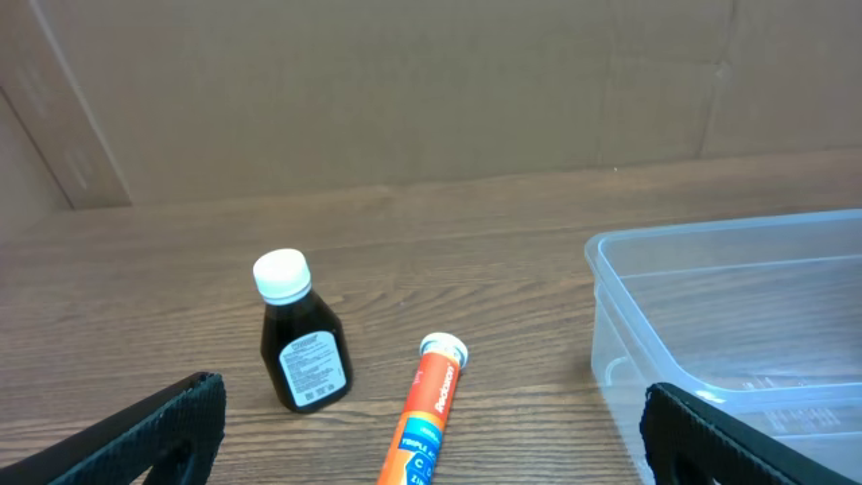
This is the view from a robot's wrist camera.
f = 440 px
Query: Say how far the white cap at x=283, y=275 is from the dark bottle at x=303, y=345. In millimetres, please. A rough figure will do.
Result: 47 mm
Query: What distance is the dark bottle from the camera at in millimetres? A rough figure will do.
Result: 267 mm
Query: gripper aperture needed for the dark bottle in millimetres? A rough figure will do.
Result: 47 mm
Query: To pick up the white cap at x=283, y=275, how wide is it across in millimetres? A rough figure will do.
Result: 29 mm
